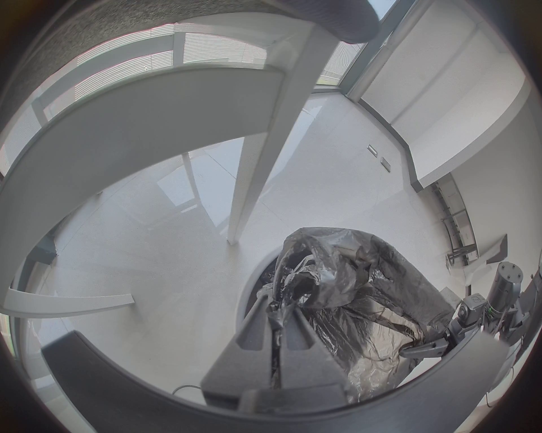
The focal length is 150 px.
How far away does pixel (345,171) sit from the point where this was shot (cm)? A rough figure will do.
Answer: 73 cm
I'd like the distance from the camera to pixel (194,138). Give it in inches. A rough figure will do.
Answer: 3 in
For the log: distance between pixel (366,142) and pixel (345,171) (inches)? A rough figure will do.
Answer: 25 in
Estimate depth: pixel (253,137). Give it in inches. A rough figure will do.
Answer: 4 in
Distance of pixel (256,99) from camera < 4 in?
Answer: Yes
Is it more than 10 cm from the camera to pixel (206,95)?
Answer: No
